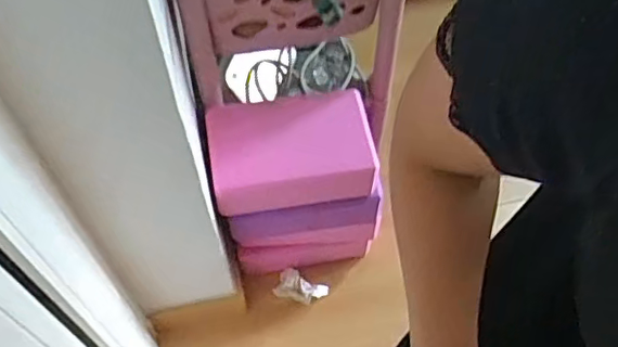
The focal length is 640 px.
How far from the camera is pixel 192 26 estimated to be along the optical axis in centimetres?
80.4

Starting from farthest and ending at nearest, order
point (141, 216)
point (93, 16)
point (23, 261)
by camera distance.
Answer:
point (141, 216) → point (93, 16) → point (23, 261)

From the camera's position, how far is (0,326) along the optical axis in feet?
1.574

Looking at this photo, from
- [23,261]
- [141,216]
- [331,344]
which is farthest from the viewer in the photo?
[331,344]

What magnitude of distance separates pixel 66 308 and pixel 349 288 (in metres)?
0.560

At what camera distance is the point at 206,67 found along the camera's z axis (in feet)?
2.871

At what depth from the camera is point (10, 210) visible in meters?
0.501

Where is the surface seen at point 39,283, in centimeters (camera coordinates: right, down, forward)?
(-23.3, 9.5, 55.7)

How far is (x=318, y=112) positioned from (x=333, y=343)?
38.9 cm

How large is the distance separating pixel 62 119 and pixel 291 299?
531mm

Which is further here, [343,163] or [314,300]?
[314,300]

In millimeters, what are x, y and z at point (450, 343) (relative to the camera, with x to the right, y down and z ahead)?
(111, 133, 504)

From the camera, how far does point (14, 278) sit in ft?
1.725

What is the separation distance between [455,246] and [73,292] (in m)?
0.381

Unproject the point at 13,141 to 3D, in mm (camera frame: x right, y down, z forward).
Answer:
(-254, -28, 553)

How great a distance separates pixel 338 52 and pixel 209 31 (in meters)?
0.373

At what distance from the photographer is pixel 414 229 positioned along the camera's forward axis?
47.6cm

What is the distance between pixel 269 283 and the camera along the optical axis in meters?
1.074

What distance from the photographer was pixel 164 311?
103.8 cm

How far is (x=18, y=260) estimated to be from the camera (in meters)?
0.518

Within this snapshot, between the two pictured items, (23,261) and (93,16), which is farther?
(93,16)

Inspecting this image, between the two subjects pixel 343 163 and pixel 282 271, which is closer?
pixel 343 163

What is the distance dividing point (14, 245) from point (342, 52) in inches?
29.69
